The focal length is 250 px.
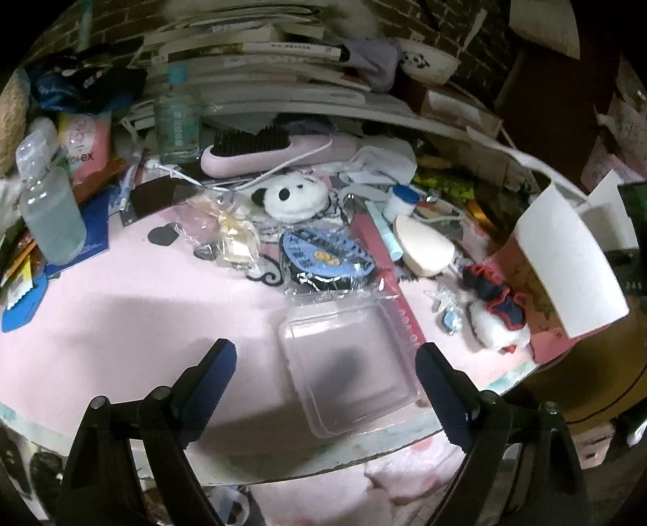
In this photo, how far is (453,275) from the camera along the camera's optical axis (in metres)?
0.227

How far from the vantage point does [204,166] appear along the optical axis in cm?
20.2

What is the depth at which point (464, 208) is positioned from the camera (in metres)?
0.325

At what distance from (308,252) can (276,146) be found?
0.468 ft

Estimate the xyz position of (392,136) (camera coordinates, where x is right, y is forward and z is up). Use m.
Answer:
(0.106, 0.326, 0.211)

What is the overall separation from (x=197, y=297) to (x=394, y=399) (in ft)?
0.465

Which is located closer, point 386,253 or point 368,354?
point 368,354

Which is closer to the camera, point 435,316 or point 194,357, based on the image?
point 194,357

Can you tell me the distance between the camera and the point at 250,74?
20.8 cm

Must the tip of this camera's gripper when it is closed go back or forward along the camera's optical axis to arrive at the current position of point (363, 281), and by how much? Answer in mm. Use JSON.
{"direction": "forward", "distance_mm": 22}

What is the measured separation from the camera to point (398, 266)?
0.212 metres

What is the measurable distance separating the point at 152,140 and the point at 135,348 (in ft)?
0.786

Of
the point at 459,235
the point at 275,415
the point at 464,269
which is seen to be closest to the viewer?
the point at 275,415

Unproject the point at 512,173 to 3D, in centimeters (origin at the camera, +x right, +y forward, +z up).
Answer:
(35.5, 33.7, 19.3)

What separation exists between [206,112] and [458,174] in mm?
400

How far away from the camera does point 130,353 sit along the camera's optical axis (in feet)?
0.358

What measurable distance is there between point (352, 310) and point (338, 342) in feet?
0.089

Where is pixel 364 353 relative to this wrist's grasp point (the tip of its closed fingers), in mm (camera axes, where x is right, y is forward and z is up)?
(27, 23, -15)

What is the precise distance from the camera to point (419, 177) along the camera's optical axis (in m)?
0.328

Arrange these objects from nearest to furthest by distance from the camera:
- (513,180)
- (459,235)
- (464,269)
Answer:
(464,269) → (459,235) → (513,180)

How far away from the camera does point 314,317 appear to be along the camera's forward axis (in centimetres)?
16.1

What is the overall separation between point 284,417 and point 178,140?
274 mm

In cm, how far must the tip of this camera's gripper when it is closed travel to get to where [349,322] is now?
4.0

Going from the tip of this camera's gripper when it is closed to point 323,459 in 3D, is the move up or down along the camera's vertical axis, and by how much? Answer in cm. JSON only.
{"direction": "down", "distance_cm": 6.5}

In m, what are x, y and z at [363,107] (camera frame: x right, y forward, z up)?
(0.048, 0.245, 0.201)

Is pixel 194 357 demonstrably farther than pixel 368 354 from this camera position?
No

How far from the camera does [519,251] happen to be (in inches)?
8.39
